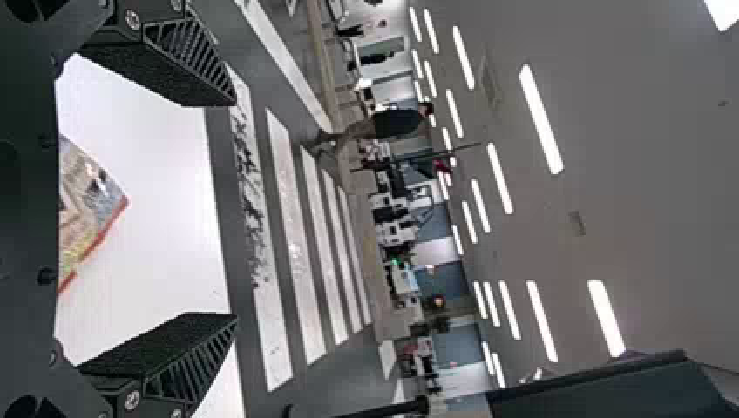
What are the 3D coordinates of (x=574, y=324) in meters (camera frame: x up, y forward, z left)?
(-1.453, 4.645, -2.455)

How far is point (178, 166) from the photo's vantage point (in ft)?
1.780

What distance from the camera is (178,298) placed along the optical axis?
0.474 m

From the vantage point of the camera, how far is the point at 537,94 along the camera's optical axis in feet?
13.549

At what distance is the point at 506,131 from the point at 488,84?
2.777 feet

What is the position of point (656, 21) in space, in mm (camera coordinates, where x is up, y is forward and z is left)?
(1090, 2198, -1644)

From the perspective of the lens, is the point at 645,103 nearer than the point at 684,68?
No

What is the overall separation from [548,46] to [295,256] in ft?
10.222

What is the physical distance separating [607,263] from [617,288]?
229 mm

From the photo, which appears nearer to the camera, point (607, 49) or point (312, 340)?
point (607, 49)

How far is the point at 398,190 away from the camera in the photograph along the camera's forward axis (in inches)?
408.71

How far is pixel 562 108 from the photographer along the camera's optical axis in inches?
144.10

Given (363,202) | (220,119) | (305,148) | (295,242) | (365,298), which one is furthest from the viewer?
(363,202)

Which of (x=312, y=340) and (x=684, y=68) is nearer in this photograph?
(x=684, y=68)

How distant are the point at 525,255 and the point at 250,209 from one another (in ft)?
16.222

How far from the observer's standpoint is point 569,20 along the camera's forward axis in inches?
124.19

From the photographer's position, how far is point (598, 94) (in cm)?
296.9

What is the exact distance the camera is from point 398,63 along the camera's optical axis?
39.355ft

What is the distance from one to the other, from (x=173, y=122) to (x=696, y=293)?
10.039ft

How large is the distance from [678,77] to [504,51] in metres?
3.059

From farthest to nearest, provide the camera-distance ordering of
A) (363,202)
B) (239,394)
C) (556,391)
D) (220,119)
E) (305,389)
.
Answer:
1. (363,202)
2. (305,389)
3. (220,119)
4. (239,394)
5. (556,391)

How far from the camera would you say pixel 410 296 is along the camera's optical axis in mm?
10282

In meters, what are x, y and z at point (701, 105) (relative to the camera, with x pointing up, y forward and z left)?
(0.549, 2.017, -1.752)
